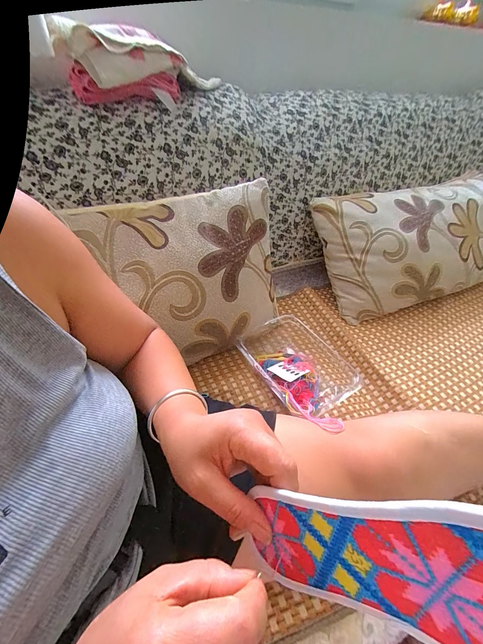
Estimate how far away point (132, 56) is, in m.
0.474
